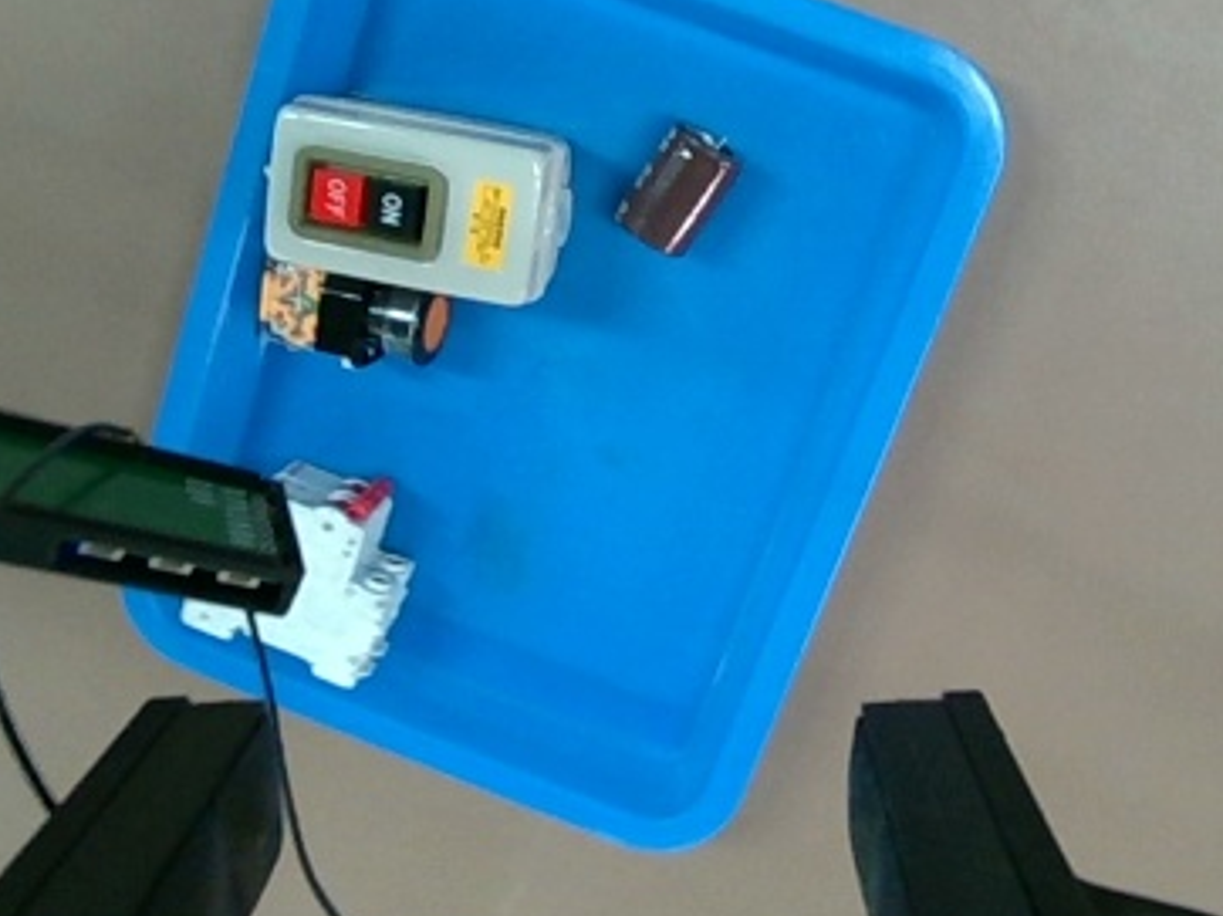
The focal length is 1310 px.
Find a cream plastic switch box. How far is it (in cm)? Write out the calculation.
Location: (393, 197)
Opposite edges: (267, 175), (567, 225)
Span in pixels = sqrt((567 - 267)^2 + (225 - 175)^2) = 304 px
Physical span: about 10.6 cm
Depth = focal length * physical span / span in pixels = 1310 * 10.6 / 304 = 45.7 cm
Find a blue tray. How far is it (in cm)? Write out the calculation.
Location: (633, 458)
Opposite edges: (213, 229), (874, 477)
Span in pixels = sqrt((874 - 213)^2 + (477 - 229)^2) = 706 px
Physical span: about 26.1 cm
Depth = focal length * physical span / span in pixels = 1310 * 26.1 / 706 = 48.4 cm
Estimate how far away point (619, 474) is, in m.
0.517
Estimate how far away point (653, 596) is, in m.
0.525
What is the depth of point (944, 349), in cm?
48.9
